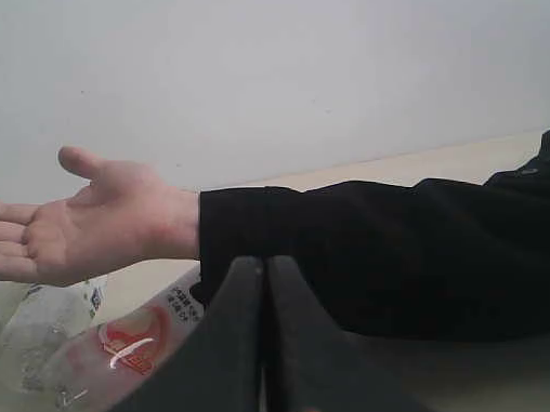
sideways offset of the pink bottle @ (129, 347) from fingertips: Left: 84 mm.
gripper advance to level with the pink bottle @ (129, 347): 176 mm.
the pink bottle @ (129, 347) height off gripper centerline, wrist view: Down: 165 mm.
